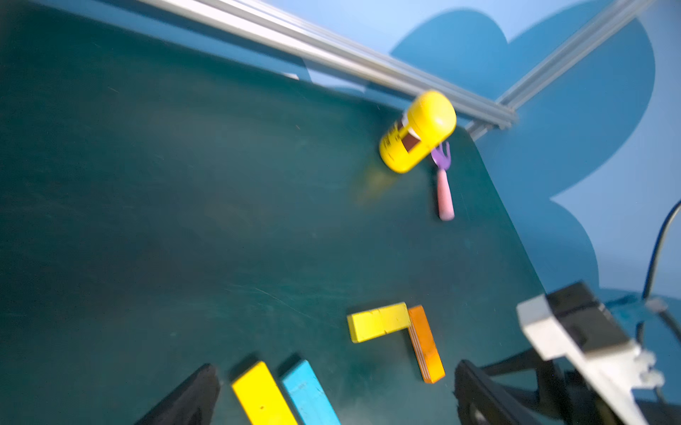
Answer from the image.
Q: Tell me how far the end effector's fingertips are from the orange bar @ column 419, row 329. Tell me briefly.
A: The orange bar @ column 419, row 329 is located 9.9 in from the end effector's fingertips.
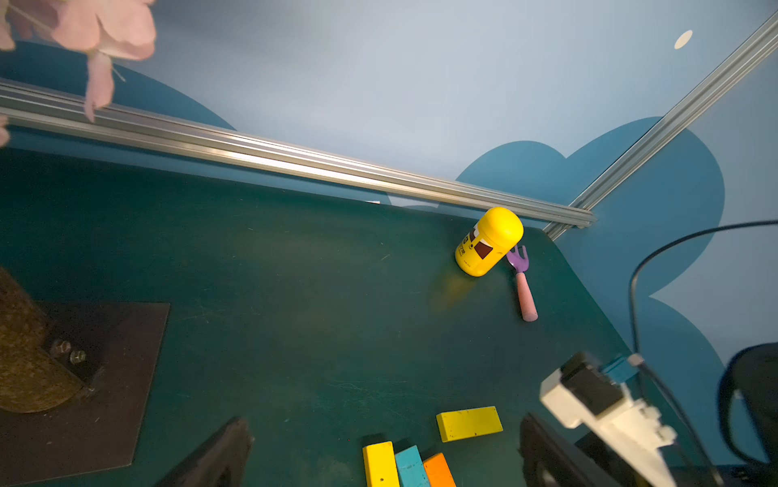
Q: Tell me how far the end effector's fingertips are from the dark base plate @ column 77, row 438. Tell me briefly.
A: The dark base plate @ column 77, row 438 is located 11.1 in from the end effector's fingertips.
